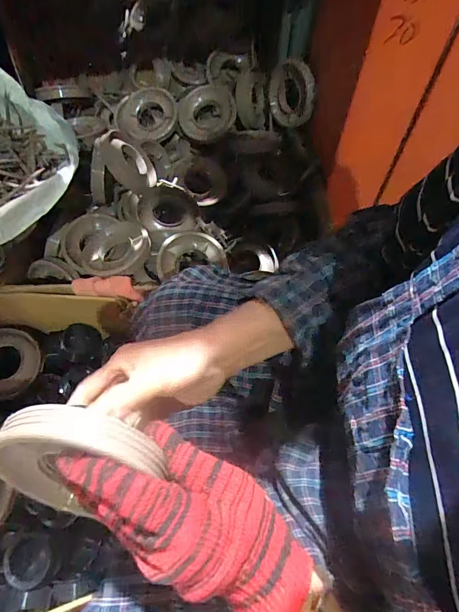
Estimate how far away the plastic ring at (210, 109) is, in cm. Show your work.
Edge pixels: (207, 84), (206, 143)
True size ~ 13.3 cm
Size in the image = sqrt((207 - 206)**2 + (143 - 84)**2) = 59 px
Focal length ~ 360 px
Depth = focal length * true size / size in the image = 360 * 13.3 / 59 = 81.2 cm
